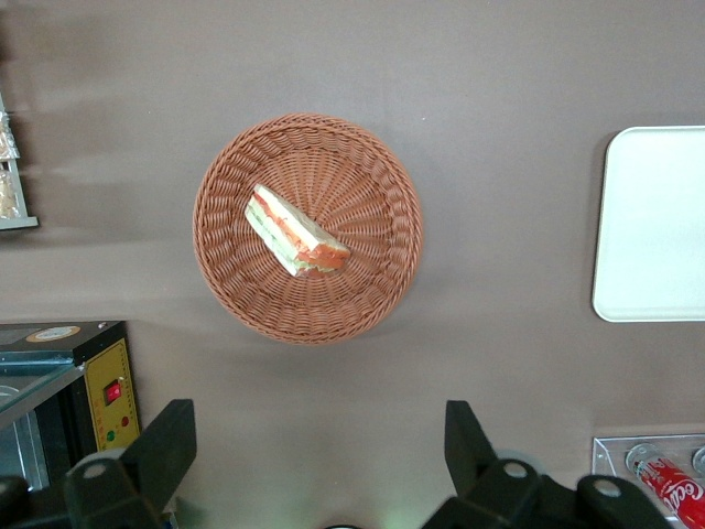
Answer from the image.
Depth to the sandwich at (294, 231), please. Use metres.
0.489 metres, roughly.
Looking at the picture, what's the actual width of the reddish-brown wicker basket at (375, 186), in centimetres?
29.2 centimetres
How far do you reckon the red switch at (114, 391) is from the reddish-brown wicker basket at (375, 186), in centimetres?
Approximately 45.6 centimetres.
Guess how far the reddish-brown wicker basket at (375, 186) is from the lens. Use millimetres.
570 millimetres from the camera.
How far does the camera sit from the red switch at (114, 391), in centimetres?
Estimated at 58.8 centimetres.
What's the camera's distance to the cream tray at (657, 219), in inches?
Around 22.8 inches.
